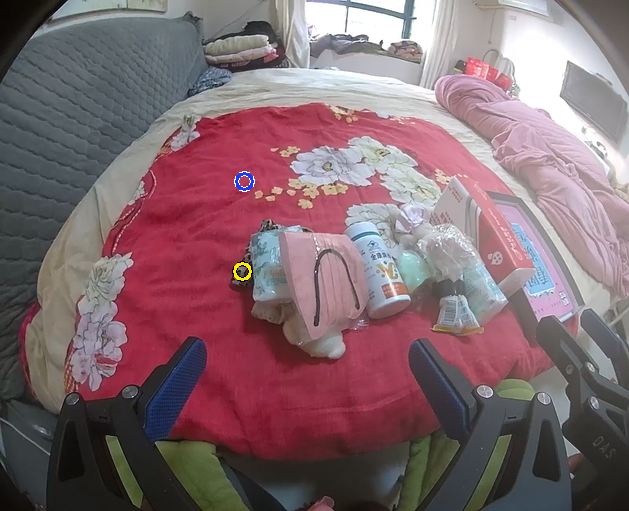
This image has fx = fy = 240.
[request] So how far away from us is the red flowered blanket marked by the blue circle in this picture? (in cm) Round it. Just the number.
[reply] 39
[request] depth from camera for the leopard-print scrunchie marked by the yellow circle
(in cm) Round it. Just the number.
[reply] 26
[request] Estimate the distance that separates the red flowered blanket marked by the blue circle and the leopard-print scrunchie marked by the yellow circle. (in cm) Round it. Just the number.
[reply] 21
